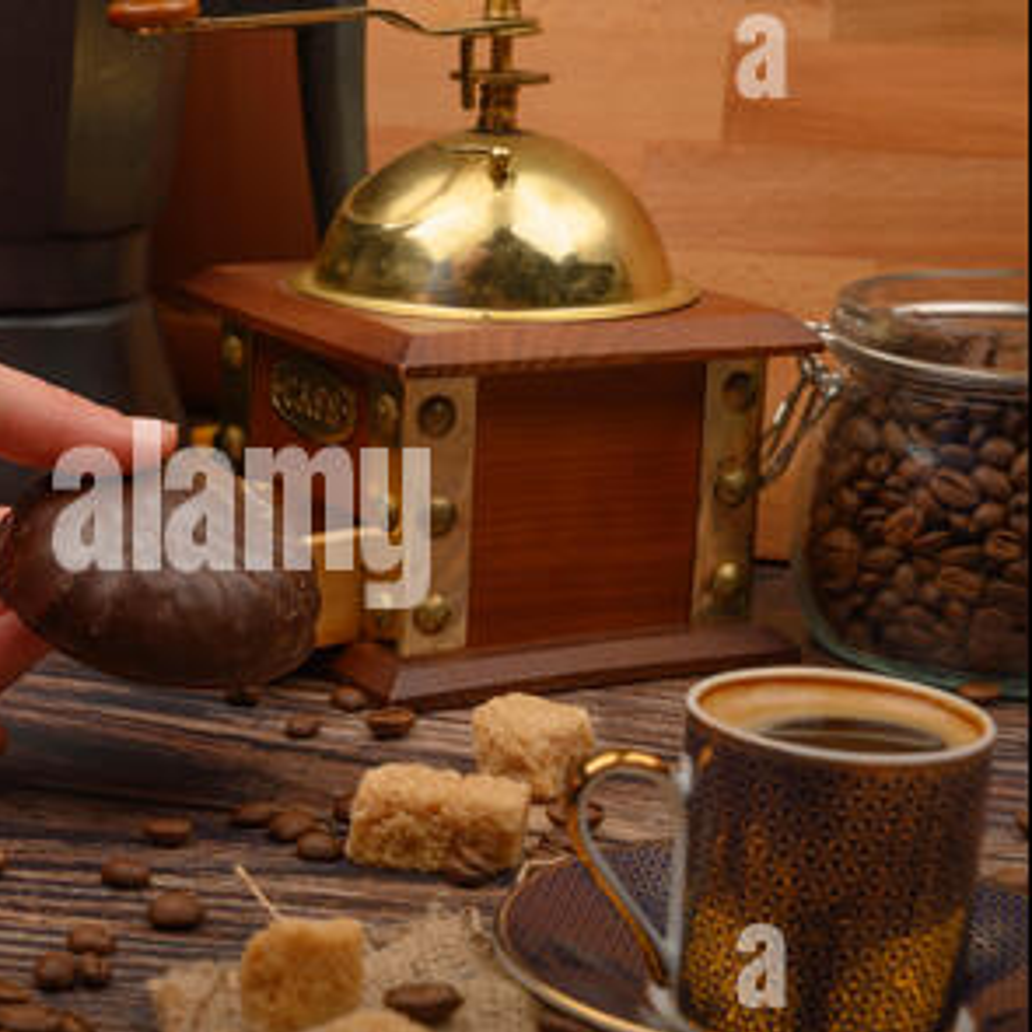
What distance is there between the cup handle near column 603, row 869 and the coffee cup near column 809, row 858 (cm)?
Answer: ~4.8 cm
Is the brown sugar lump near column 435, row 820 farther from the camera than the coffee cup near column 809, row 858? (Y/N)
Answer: Y
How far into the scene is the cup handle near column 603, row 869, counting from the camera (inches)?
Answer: ~19.7 in
